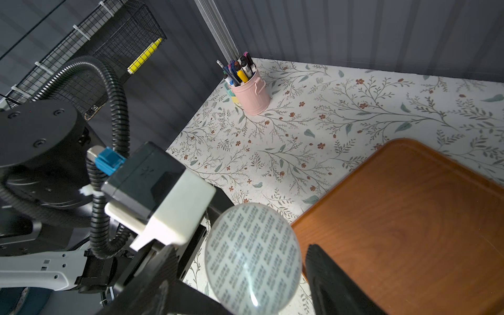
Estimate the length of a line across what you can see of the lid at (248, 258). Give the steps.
Actual size ~ 5.7 cm
Edges: (204, 258), (301, 258)
Size in the image = 301 - 204 = 97 px
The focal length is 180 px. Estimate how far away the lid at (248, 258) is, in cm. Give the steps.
Distance from the camera = focal length * actual size / size in the image = 180 * 5.7 / 97 = 10.6 cm
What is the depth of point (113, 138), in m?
0.112
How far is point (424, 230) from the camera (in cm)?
27.4
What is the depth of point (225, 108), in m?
0.654
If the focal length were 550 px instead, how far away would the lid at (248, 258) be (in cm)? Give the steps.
Distance from the camera = focal length * actual size / size in the image = 550 * 5.7 / 97 = 32.3 cm
